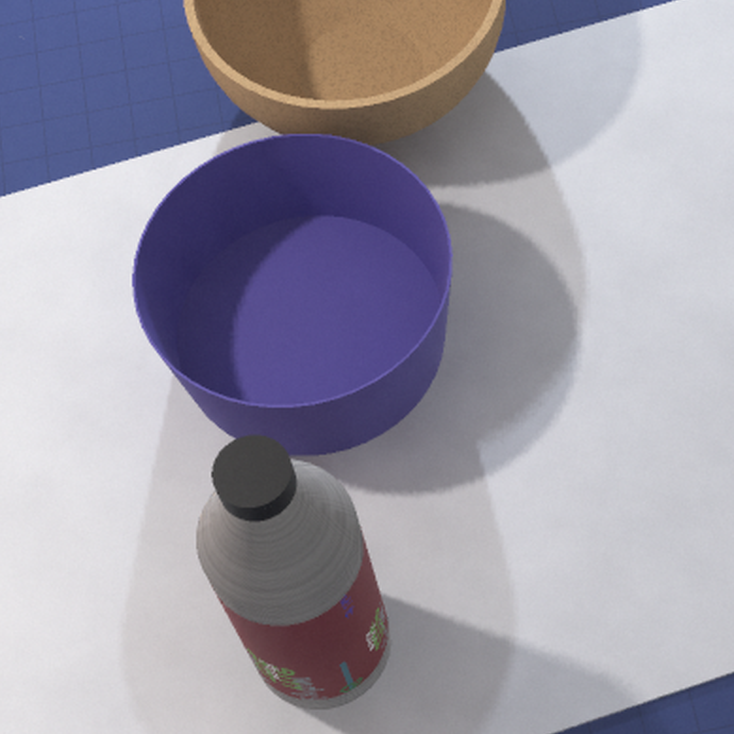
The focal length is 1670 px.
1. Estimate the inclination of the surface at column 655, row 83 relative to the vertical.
90°
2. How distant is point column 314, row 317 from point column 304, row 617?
23.4 cm
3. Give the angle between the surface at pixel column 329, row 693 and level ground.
90°
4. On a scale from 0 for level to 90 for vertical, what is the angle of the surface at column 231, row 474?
0°
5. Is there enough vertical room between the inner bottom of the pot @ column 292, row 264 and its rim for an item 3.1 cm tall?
yes
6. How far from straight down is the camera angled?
29°
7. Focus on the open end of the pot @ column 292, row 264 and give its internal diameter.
15.3 cm
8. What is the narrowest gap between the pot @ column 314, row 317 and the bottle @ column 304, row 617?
5.8 cm
